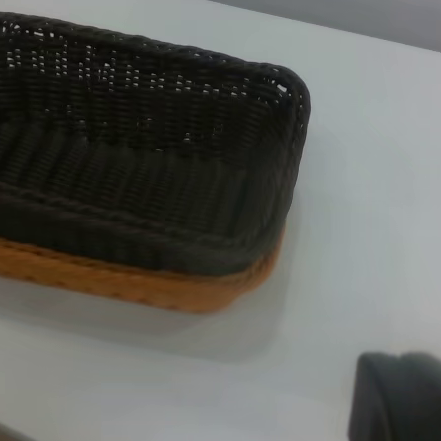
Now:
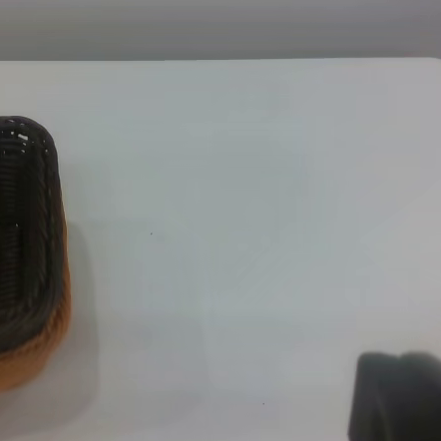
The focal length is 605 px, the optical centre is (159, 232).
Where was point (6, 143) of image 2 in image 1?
[264, 89]
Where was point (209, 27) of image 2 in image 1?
out of view
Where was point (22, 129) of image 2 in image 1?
[284, 80]
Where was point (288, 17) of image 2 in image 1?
out of view
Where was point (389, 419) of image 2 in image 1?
on the gripper
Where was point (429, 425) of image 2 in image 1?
on the gripper
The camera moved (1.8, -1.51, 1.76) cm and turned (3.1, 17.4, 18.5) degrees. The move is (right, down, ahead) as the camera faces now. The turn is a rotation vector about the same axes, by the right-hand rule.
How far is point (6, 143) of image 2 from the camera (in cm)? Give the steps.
Same point in image 1: (264, 89)
Lens distortion: small
Corrected for the turn = (264, 89) rotated by (-3.1, -17.4, -18.5) degrees = (36, 126)
Parallax in x = 36 − 6 = 30 px
Pixels from centre = 36 − 159 = -123 px
Depth = (focal length × move right − pixels from centre × move ahead) ÷ parallax = (605 × 1.8 − (-123) × 1.76) ÷ 30 = (1089 − (-216.48)) ÷ 30 = 1305.48 ÷ 30 = 43.5 cm
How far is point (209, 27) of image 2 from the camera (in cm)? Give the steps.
Same point in image 1: out of view, so can't triangulate
Depth by eye ≈ 71.8 cm
